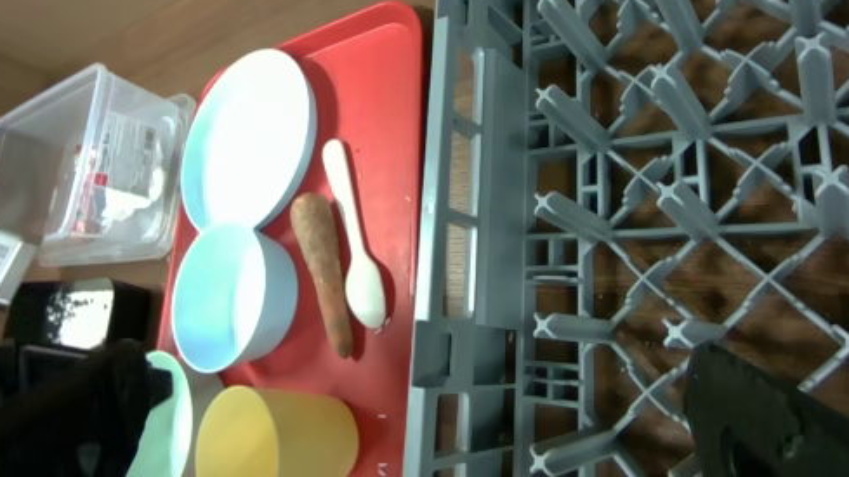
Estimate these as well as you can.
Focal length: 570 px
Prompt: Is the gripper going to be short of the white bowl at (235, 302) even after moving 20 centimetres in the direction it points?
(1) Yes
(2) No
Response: 1

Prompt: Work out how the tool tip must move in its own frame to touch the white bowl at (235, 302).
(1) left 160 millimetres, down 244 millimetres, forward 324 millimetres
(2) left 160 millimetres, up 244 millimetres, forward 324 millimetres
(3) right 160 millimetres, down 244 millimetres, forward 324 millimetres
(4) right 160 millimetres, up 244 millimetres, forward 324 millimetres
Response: 1

